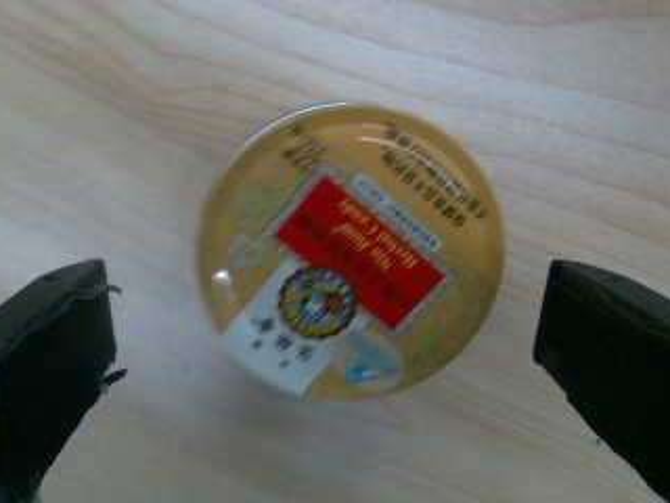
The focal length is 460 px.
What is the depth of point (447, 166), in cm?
9.5
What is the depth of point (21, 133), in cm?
11.5
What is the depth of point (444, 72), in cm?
11.3
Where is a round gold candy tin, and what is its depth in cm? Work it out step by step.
Pixel: (352, 248)
Opposite edges: (199, 251), (503, 251)
Apparent span = 503 - 199 = 304 px
Physical span ≈ 6.7 cm
Distance from the camera = focal length × physical span / apparent span = 460 × 6.7 / 304 = 10.1 cm
